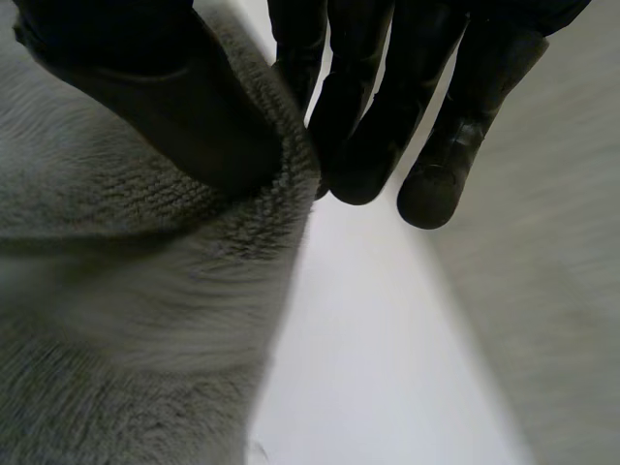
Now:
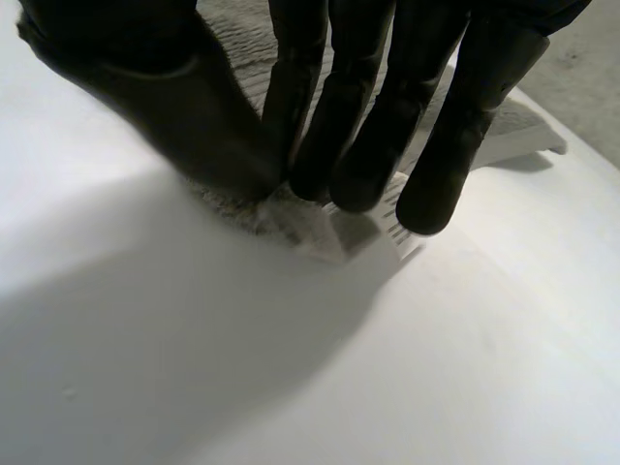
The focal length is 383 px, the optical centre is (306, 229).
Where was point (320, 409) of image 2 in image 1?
out of view
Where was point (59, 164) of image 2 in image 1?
out of view
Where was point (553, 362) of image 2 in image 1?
out of view
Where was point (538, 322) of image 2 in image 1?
out of view
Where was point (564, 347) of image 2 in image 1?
out of view
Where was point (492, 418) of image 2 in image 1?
out of view
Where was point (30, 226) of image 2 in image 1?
out of view
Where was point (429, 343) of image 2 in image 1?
out of view
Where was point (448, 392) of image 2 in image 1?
out of view
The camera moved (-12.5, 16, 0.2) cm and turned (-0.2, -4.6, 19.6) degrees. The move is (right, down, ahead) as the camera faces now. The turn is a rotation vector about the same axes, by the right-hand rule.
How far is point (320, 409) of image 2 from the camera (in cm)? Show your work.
In image 1: out of view, so can't triangulate
Depth ~ 11.1 cm
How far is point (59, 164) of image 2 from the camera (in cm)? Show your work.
In image 1: out of view, so can't triangulate
Depth ~ 12.7 cm
